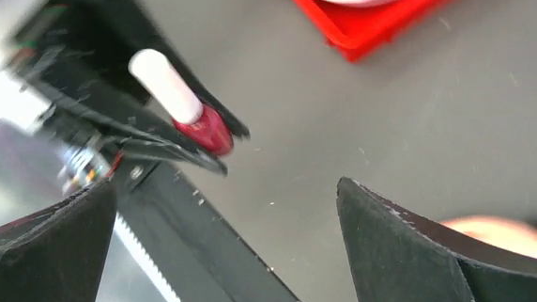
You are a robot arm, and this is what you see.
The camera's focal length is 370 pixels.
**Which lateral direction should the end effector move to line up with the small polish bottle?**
Left

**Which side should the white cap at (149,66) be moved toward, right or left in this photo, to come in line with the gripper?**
Right

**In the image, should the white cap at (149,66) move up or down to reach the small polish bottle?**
Down

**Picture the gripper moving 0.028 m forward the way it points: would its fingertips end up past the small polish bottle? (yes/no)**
No

